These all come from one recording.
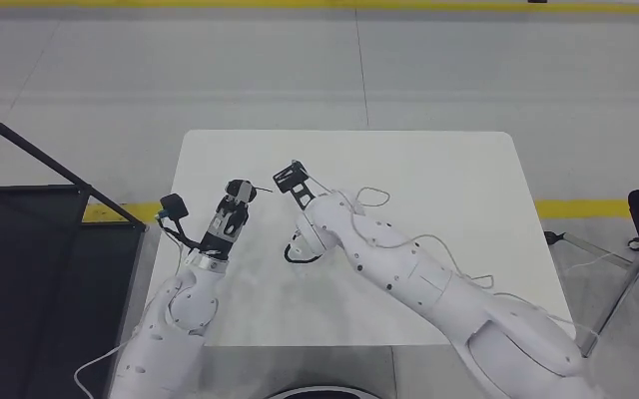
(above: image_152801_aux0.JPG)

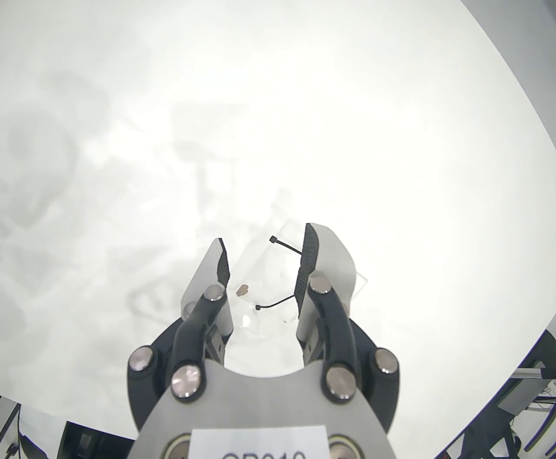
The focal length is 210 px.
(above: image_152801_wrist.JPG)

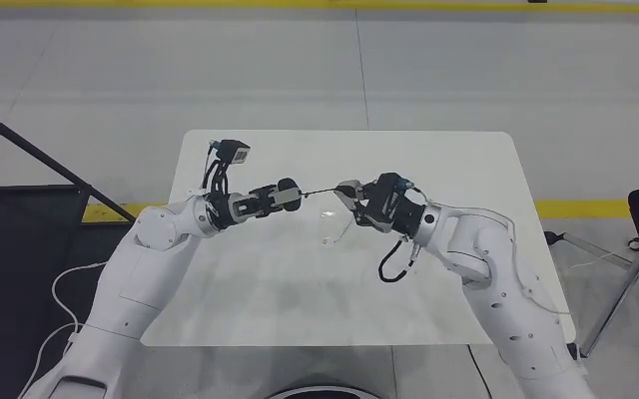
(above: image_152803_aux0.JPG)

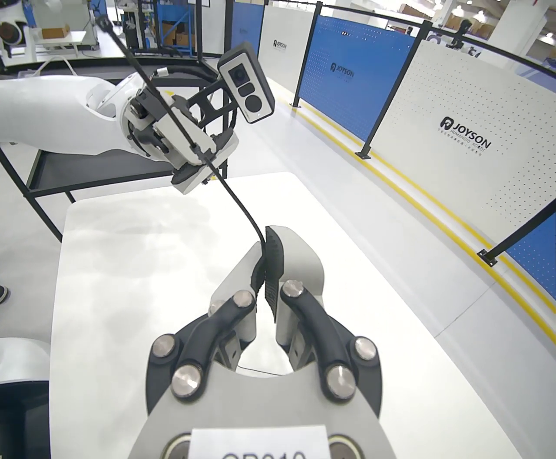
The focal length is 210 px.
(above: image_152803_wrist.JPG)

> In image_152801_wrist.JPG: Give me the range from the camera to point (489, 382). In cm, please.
31.6 centimeters
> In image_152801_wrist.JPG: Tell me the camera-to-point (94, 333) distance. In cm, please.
19.0 centimeters
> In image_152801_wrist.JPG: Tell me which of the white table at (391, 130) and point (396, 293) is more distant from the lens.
point (396, 293)
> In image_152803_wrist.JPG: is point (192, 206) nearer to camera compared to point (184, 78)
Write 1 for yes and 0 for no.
1
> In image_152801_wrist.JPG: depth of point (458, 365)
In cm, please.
28.8 centimeters
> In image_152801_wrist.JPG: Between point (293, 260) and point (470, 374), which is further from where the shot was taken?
point (470, 374)
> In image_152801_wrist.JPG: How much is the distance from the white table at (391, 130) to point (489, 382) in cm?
44.5 centimeters
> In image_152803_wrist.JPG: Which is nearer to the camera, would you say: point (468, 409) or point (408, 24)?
point (468, 409)
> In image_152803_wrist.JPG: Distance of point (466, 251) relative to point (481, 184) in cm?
50.9 centimeters
